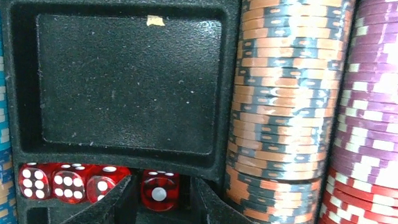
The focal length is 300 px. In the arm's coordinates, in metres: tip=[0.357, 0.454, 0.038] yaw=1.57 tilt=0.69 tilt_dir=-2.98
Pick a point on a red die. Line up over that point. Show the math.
Red die: at (159, 192)
Spot straight below the gripper: (164, 182)
Error right in the image ≈ -0.001 m
Error up in the image ≈ -0.003 m
Image right, in the arm's axes = (cos(yaw), sin(yaw)) = (cos(1.57), sin(1.57)) = (0.001, 1.000)
Image up, in the arm's axes = (-sin(yaw), cos(yaw)) = (-1.000, 0.001)
Move = error right · image right + error up · image up = -0.001 · (0.001, 1.000) + (-0.003) · (-1.000, 0.001) = (0.003, -0.001) m
Target = tip + move = (0.357, 0.454) + (0.003, -0.001) = (0.360, 0.453) m
Distance to move = √(0.003² + (-0.001)²) = 0.003 m
Lined up before moving (within 0.02 m)? 0.003 < 0.02, so yes
